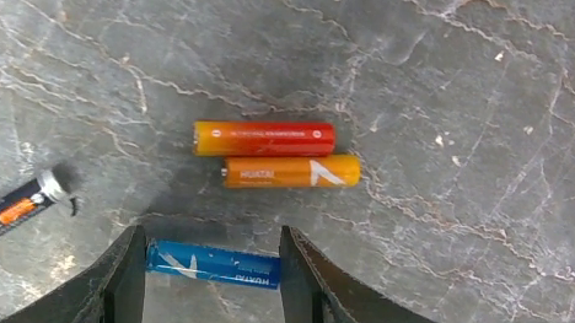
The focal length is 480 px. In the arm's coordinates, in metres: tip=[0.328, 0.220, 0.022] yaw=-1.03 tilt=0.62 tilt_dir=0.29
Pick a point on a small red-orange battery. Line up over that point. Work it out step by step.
Small red-orange battery: pixel (218, 139)
Where the gripper would land: (212, 236)
Error right in the image ≈ 0.002 m
Error up in the image ≈ 0.030 m
Image right, in the arm's axes = (cos(yaw), sin(yaw)) = (cos(-1.03), sin(-1.03)) = (0.515, -0.857)
Image up, in the arm's axes = (-sin(yaw), cos(yaw)) = (0.857, 0.515)
Move = error right × image right + error up × image up = 0.002 × (0.515, -0.857) + 0.030 × (0.857, 0.515) = (0.027, 0.014) m
Goal = tip + move = (0.328, 0.220) + (0.027, 0.014) = (0.355, 0.234) m
Length of the move = √(0.027² + 0.014²) = 0.030 m
Already lined up (within 0.02 m)? 0.030 ≥ 0.02, so no
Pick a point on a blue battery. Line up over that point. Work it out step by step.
Blue battery: pixel (193, 262)
Where the gripper would land: (212, 236)
Error right in the image ≈ -0.008 m
Error up in the image ≈ -0.003 m
Image right, in the arm's axes = (cos(yaw), sin(yaw)) = (cos(-1.03), sin(-1.03)) = (0.515, -0.857)
Image up, in the arm's axes = (-sin(yaw), cos(yaw)) = (0.857, 0.515)
Move = error right × image right + error up × image up = -0.008 × (0.515, -0.857) + (-0.003) × (0.857, 0.515) = (-0.007, 0.005) m
Goal = tip + move = (0.328, 0.220) + (-0.007, 0.005) = (0.321, 0.225) m
Length of the move = √((-0.007)² + 0.005²) = 0.009 m
Already lined up (within 0.02 m)? 0.009 < 0.02, so yes
